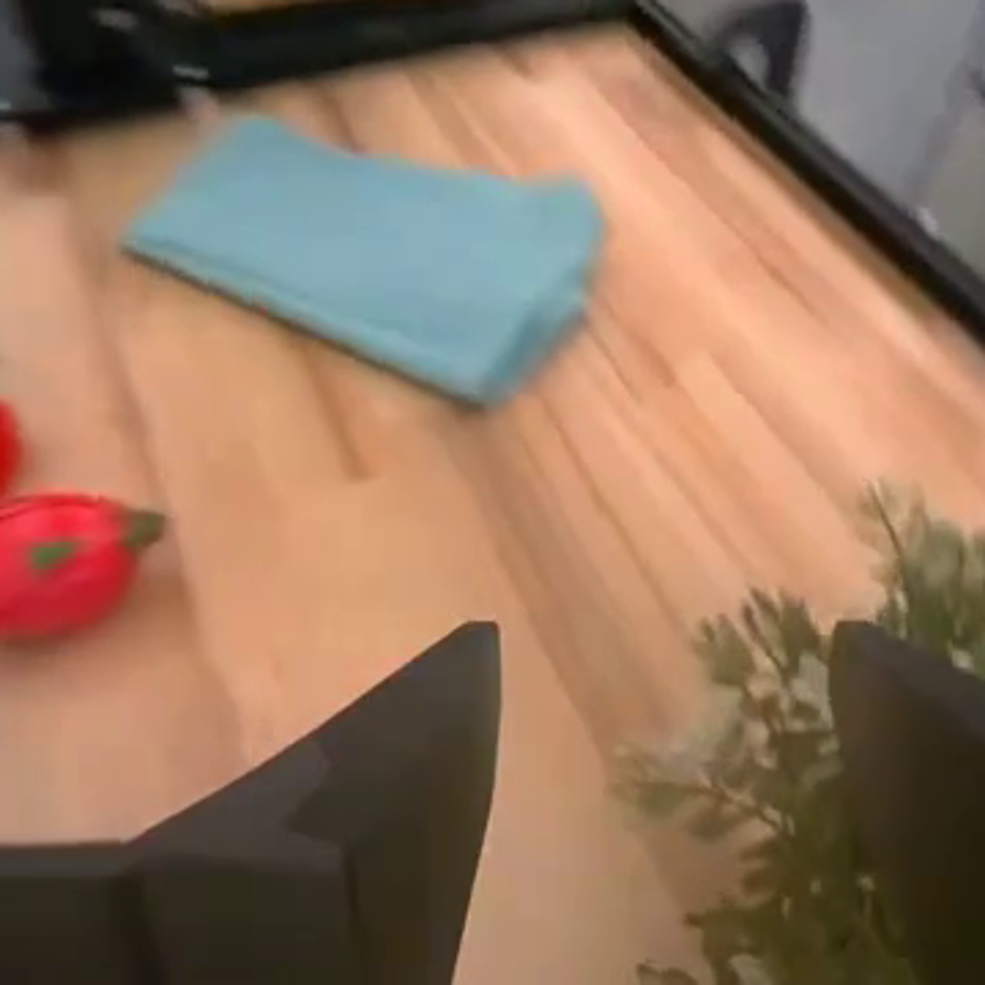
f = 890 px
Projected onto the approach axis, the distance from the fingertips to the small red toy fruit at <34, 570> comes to 17 centimeters.
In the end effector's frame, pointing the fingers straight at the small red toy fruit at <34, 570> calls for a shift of 20 centimeters left and 7 centimeters down.
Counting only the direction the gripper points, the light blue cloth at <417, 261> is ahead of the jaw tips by 37 centimeters.
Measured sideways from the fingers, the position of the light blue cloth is 10 centimeters left.
